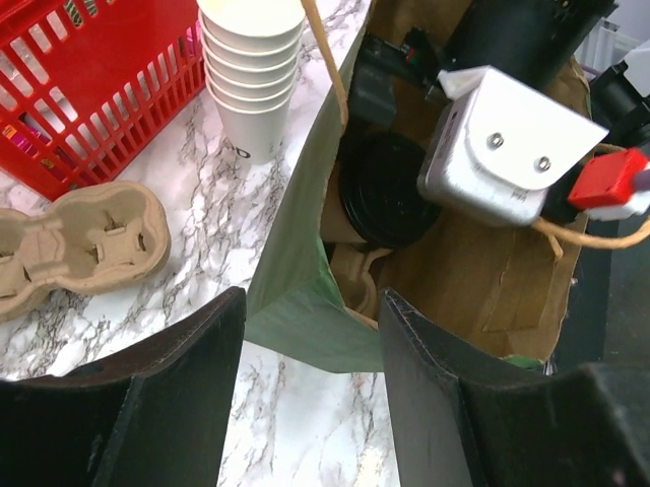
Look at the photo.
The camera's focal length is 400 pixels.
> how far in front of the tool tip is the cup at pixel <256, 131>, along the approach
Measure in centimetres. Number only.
27.9
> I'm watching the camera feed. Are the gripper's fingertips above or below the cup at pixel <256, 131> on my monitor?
below
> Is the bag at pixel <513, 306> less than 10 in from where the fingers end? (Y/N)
Y
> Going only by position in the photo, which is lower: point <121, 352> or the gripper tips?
point <121, 352>
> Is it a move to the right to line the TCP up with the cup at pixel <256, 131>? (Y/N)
N
